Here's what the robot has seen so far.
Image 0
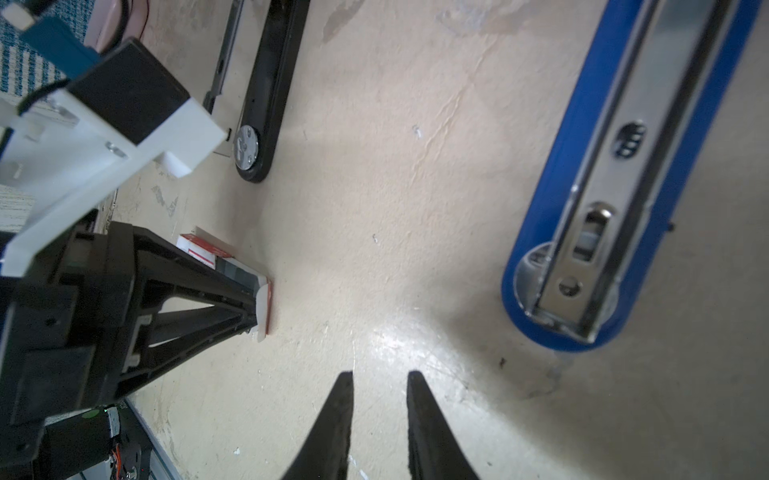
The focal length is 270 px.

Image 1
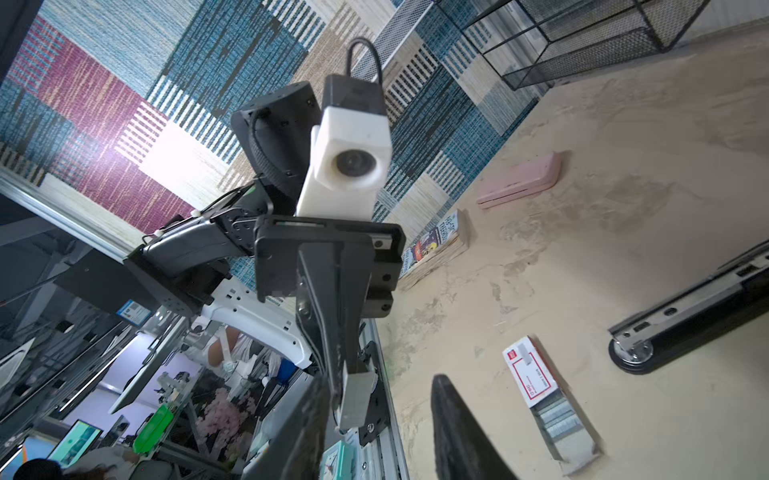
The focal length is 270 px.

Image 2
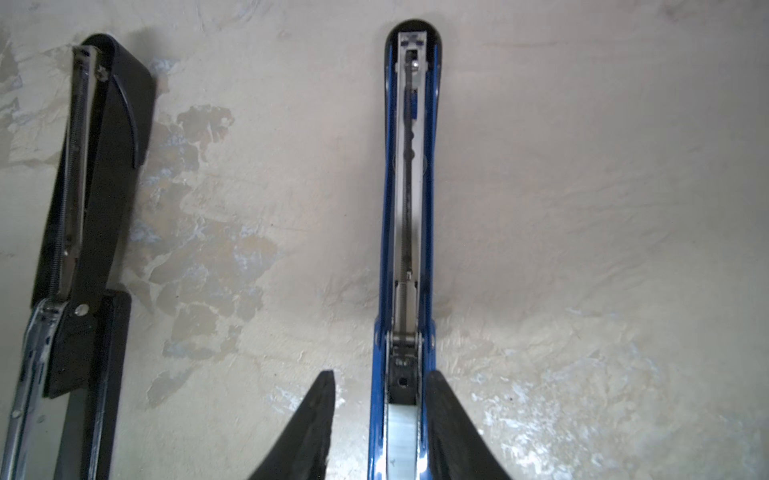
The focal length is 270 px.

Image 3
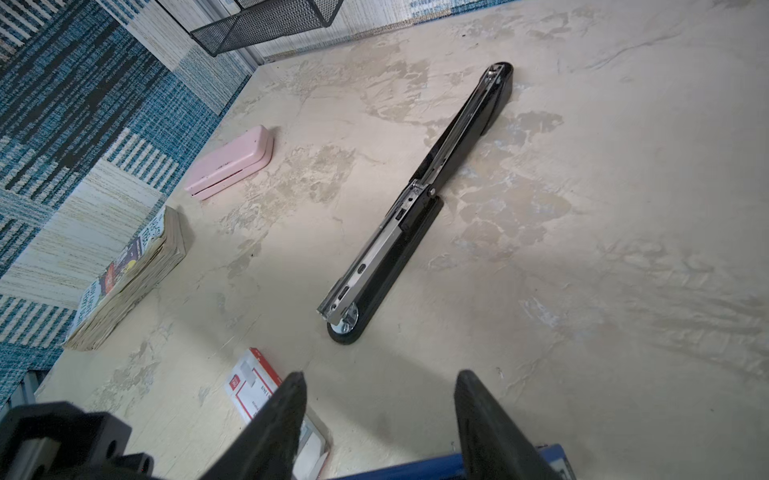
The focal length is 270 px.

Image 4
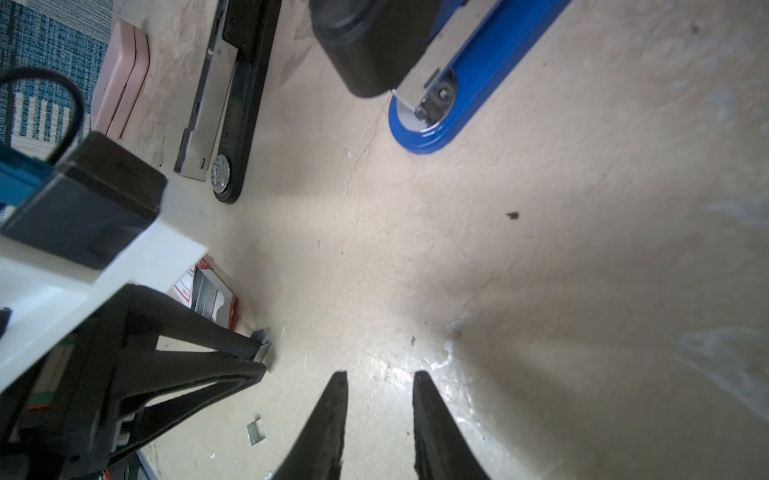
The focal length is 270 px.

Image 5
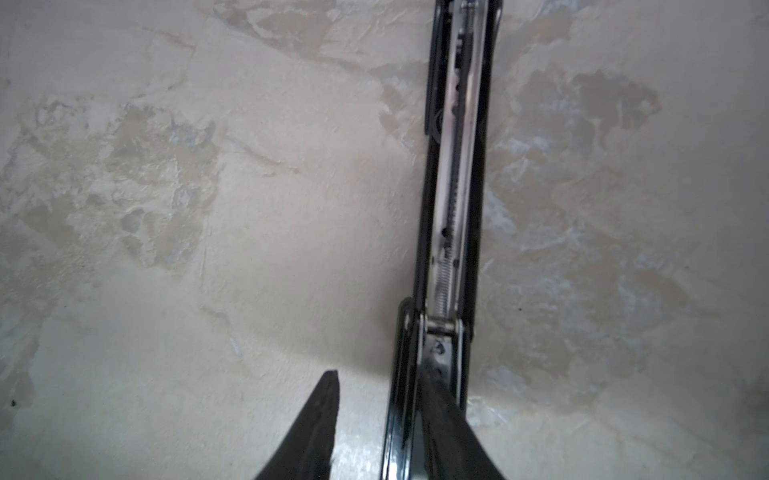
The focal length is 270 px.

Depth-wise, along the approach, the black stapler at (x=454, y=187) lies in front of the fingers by 0.046 m.
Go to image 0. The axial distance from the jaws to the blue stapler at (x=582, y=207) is 0.005 m.
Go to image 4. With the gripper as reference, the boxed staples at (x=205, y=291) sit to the left.
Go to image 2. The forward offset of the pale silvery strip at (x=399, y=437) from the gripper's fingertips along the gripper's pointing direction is 0.008 m.
